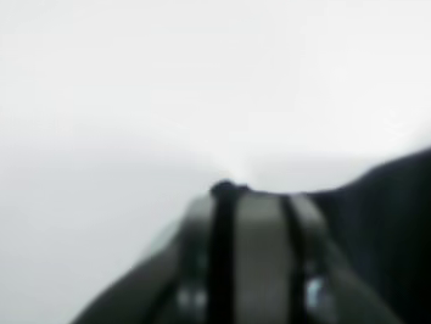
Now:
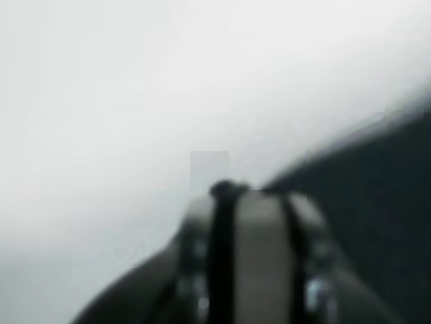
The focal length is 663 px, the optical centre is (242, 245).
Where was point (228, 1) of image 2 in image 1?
hidden
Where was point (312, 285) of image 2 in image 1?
on the gripper
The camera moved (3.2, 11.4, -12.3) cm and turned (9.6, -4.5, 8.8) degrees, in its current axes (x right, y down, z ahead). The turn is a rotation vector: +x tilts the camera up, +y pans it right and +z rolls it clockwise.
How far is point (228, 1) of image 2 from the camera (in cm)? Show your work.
Match in image 1: hidden, so can't triangulate
Estimated depth ≈ 24.6 cm
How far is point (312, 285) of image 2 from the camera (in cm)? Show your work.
Match in image 1: it moves with the camera, so can't triangulate
Estimated depth ≈ 9.6 cm
